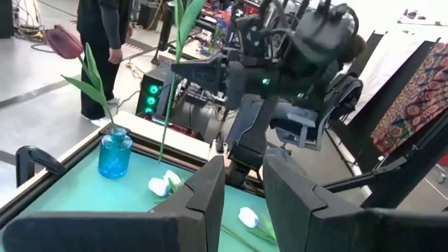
Q: What's the spacing between the jaw tips and the dark red tulip (millimetres)? A rough figure will do.
A: ~337 mm
Q: What is the separation between the fingertips and the long green leaf at pixel (x=85, y=87) (millimetres)? A rough figure will do.
A: ~352 mm
